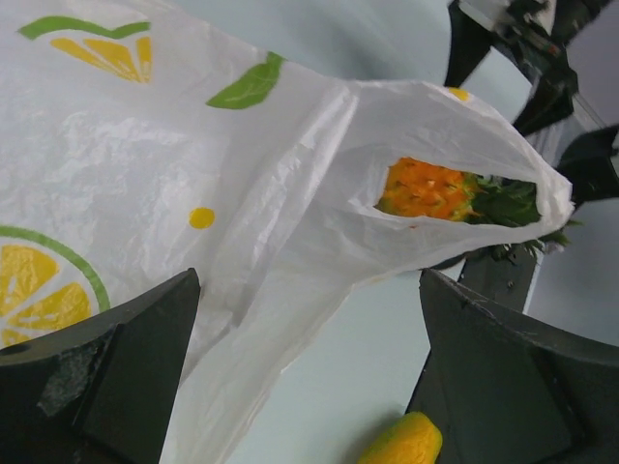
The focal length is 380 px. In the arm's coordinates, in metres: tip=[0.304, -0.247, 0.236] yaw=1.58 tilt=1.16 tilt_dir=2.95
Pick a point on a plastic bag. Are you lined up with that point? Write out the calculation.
Plastic bag: at (193, 144)
Where the gripper would land if lowered straight down: (211, 300)
Offset right in the picture: about -0.031 m
Offset up in the picture: about 0.123 m
Picture right, in the arm's axes = (cos(yaw), sin(yaw)) = (cos(1.58), sin(1.58)) = (-0.009, 1.000)
Picture up, in the arm's axes = (-sin(yaw), cos(yaw)) = (-1.000, -0.009)
Move = offset right * picture right + offset up * picture up = -0.031 * (-0.009, 1.000) + 0.123 * (-1.000, -0.009) = (-0.123, -0.032) m
New position = tip + move = (0.304, -0.247) + (-0.123, -0.032) = (0.181, -0.279) m
Distance to move = sqrt((-0.123)^2 + (-0.032)^2) = 0.127 m
Lined up (within 0.02 m)? 0.127 >= 0.02, so no
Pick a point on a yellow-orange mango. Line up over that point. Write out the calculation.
Yellow-orange mango: at (406, 443)
Where the gripper would land if lowered straight down: (211, 300)
Offset right in the picture: about 0.180 m
Offset up in the picture: about -0.134 m
Picture right, in the arm's axes = (cos(yaw), sin(yaw)) = (cos(1.58), sin(1.58)) = (-0.009, 1.000)
Picture up, in the arm's axes = (-sin(yaw), cos(yaw)) = (-1.000, -0.009)
Move = offset right * picture right + offset up * picture up = 0.180 * (-0.009, 1.000) + (-0.134) * (-1.000, -0.009) = (0.132, 0.181) m
New position = tip + move = (0.304, -0.247) + (0.132, 0.181) = (0.436, -0.066) m
Distance to move = sqrt(0.132^2 + 0.181^2) = 0.224 m
Lined up already (within 0.02 m)? 0.224 >= 0.02, so no
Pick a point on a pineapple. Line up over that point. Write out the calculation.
Pineapple: at (426, 188)
Where the gripper would land if lowered straight down: (211, 300)
Offset right in the picture: about 0.187 m
Offset up in the picture: about 0.106 m
Picture right, in the arm's axes = (cos(yaw), sin(yaw)) = (cos(1.58), sin(1.58)) = (-0.009, 1.000)
Picture up, in the arm's axes = (-sin(yaw), cos(yaw)) = (-1.000, -0.009)
Move = offset right * picture right + offset up * picture up = 0.187 * (-0.009, 1.000) + 0.106 * (-1.000, -0.009) = (-0.108, 0.186) m
New position = tip + move = (0.304, -0.247) + (-0.108, 0.186) = (0.196, -0.061) m
Distance to move = sqrt((-0.108)^2 + 0.186^2) = 0.215 m
Lined up already (within 0.02 m)? 0.215 >= 0.02, so no
